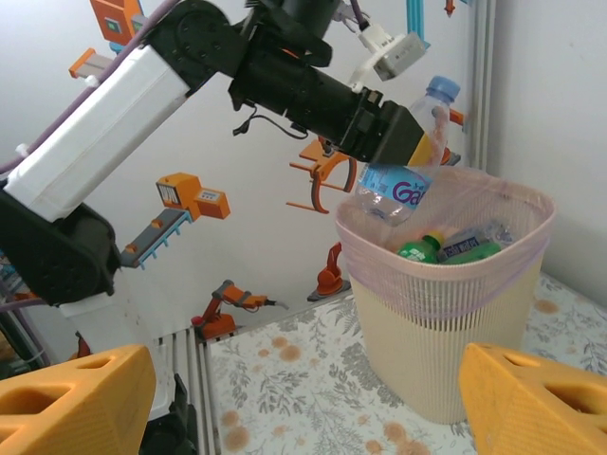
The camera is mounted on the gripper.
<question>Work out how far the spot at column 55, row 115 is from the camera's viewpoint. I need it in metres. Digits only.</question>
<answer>0.600</answer>
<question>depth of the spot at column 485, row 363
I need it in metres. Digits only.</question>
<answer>0.082</answer>
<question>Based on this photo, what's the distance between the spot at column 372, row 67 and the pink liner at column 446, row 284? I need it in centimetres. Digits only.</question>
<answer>24.0</answer>
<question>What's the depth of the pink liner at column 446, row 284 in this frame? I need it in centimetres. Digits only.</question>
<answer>40.4</answer>
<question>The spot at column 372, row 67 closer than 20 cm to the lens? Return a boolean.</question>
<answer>false</answer>
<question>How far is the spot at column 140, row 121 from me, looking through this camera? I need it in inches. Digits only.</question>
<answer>12.7</answer>
